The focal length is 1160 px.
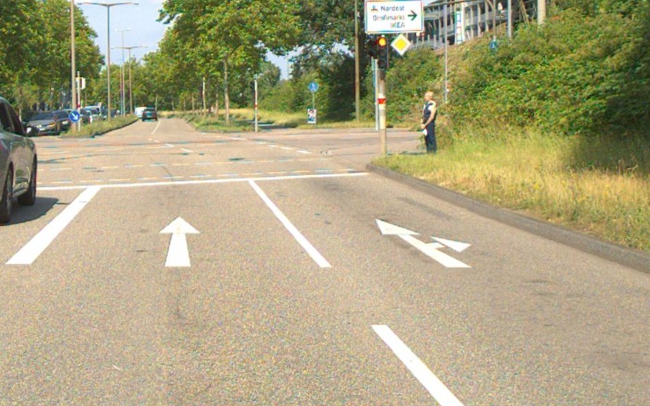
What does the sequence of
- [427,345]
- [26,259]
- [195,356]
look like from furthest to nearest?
[26,259] > [427,345] > [195,356]

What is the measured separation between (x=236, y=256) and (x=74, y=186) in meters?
10.0

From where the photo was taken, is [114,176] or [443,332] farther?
[114,176]

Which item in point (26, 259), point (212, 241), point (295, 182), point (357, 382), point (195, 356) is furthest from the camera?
point (295, 182)

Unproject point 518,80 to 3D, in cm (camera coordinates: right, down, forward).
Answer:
(526, -320, 3229)

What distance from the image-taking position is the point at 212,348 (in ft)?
24.4

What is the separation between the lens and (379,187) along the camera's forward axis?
22197 millimetres

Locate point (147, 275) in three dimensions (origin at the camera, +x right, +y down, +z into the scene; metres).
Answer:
(-1.63, 0.64, 10.64)

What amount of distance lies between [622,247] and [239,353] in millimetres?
6128

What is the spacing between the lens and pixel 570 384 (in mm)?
6838

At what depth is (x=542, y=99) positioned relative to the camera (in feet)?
95.4

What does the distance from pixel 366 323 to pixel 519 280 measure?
2.59 m

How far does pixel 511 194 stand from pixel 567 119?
29.9 feet

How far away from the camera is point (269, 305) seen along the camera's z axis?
9158 mm

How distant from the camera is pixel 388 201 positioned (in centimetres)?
1909

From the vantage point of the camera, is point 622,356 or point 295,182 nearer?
point 622,356

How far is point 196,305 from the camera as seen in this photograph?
9.03 metres

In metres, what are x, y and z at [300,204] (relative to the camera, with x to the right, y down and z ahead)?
(-0.39, 0.01, 18.59)

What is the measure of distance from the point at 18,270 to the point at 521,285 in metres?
4.55

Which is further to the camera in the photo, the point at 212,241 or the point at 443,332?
the point at 212,241

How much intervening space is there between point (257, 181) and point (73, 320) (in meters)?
15.2

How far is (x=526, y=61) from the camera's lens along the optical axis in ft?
114

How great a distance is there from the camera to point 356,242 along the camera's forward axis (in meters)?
13.4
